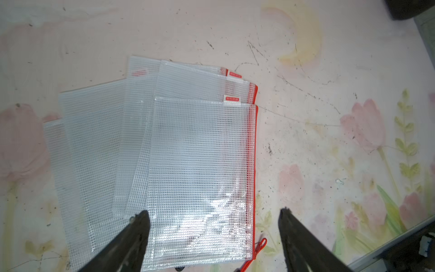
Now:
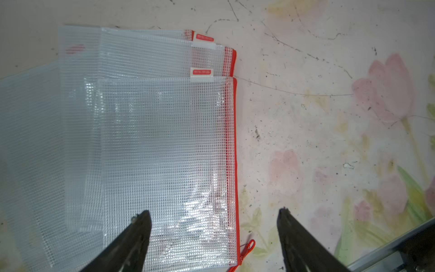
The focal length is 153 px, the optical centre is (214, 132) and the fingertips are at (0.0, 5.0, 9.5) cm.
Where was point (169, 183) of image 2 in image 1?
[201, 182]
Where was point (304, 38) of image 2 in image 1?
[305, 81]
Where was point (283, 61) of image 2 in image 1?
[290, 96]
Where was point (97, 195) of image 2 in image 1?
[142, 188]
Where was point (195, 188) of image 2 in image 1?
[221, 189]
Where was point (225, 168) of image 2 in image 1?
[246, 174]
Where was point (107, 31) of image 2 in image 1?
[165, 63]
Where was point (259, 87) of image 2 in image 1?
[272, 114]
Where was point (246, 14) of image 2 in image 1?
[264, 61]
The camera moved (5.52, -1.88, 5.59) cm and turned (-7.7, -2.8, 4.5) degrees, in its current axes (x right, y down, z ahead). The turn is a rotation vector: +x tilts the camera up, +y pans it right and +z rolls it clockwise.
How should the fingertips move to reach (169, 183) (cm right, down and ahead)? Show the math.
In image 1: (201, 182)
Lens distortion: small
Corrected for the turn = (201, 182) rotated by (7.7, 2.8, -4.5) degrees = (212, 161)
Parallax in x = 212 - 169 = 43 px
Pixels from centre = 212 - 214 = -2 px
Depth = (focal length × move right - pixels from centre × move ahead) / parallax = (153 × 5.52 - (-2) × 5.59) / 43 = (844.56 - (-11.18)) / 43 = 855.74 / 43 = 19.9 cm
Right of the camera ≈ -5.9 cm
Down from the camera ≈ 6.2 cm
Offset = (right, down, depth) - fingertips = (-5.9, 6.2, 19.9) - (0.0, 5.0, 9.5) = (-5.9, 1.2, 10.4) cm
Would the fingertips close on that exact spot? no
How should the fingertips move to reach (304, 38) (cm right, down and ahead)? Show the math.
In image 1: (305, 81)
Lens distortion: small
Corrected for the turn = (305, 81) rotated by (7.7, 2.8, -4.5) degrees = (316, 47)
Parallax in x = 316 - 304 = 12 px
Pixels from centre = 316 - 214 = 102 px
Depth = (focal length × move right - pixels from centre × move ahead) / parallax = (153 × 5.52 - 102 × 5.59) / 12 = (844.56 - 570.18) / 12 = 274.38 / 12 = 22.9 cm
Right of the camera ≈ 13.6 cm
Down from the camera ≈ -13.3 cm
Offset = (right, down, depth) - fingertips = (13.6, -13.3, 22.9) - (0.0, 5.0, 9.5) = (13.6, -18.3, 13.4) cm
Would the fingertips close on that exact spot? no
